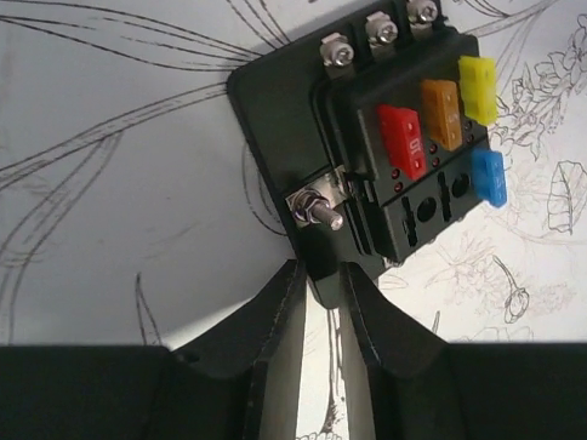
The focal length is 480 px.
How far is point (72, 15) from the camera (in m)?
0.097
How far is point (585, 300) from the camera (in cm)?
28.7
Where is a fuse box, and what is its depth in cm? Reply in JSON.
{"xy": [365, 116], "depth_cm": 12.1}
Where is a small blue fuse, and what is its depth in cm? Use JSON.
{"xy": [489, 181], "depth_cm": 14.9}
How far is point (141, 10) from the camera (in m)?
0.104
